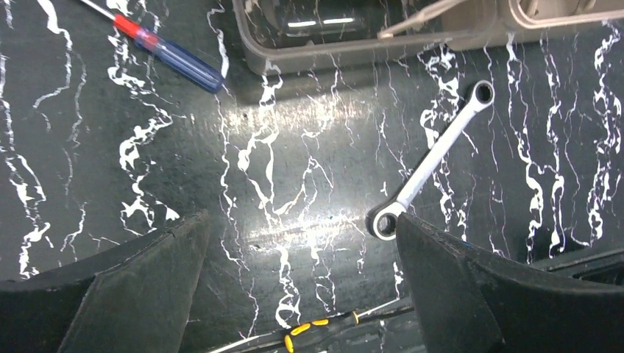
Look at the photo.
**Question:** Given the gripper's current pointing direction, how far ahead of the fingertips is the wrench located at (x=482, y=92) (centimetres)? Answer in JSON.
**Answer:** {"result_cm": 25.0}

**Question:** Moving forward 50 centimeters along where it's aimed, does the hand stay short of the blue-handled screwdriver? Answer in JSON.
**Answer:** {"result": false}

**Question:** is the wrench more right than the gripper fingers
Answer in JSON.
**Answer:** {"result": true}

**Question:** Right or left: which way to slide the gripper toward the blue-handled screwdriver? Answer in JSON.
**Answer:** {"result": "left"}

